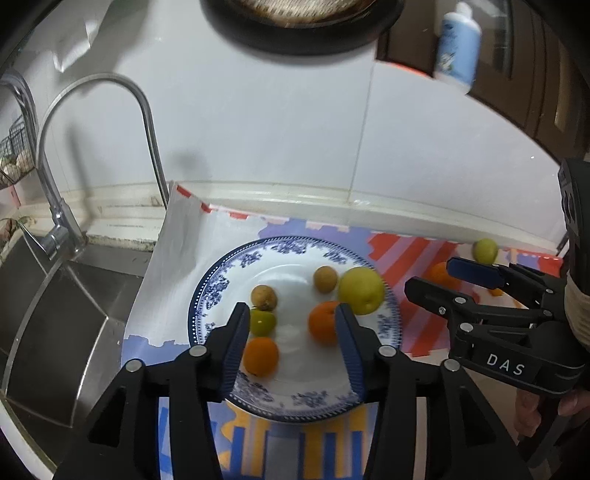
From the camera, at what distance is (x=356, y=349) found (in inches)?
3.25

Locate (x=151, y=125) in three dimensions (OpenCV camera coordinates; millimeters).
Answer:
(-134, -120, 161)

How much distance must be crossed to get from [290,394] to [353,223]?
0.803 ft

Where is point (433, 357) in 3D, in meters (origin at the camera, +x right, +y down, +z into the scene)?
(0.154, 0.116, 0.191)

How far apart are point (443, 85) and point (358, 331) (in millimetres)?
303

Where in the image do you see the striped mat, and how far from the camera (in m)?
[423, 254], 0.307 m

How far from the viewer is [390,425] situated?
4.3 cm

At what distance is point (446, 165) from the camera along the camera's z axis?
256 millimetres

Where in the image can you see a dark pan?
(303,26)

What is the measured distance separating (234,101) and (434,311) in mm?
290

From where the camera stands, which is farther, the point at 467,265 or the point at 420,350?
the point at 420,350

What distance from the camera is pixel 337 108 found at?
0.23m

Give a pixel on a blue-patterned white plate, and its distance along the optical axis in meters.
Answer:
(207, 295), 0.225 meters

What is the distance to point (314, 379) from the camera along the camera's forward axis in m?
0.18

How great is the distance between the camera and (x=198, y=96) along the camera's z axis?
21.8 centimetres

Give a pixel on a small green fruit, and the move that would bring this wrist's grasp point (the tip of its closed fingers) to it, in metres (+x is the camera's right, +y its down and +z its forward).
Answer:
(263, 322), offset (-0.026, 0.030, 0.066)

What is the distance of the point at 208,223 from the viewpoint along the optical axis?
0.937 feet

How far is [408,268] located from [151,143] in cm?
34.5

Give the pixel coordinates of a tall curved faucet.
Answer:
(144, 122)

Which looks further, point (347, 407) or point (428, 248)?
point (428, 248)

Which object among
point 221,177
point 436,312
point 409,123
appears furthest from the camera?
point 221,177

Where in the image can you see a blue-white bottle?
[457,48]

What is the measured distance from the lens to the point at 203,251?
277 millimetres
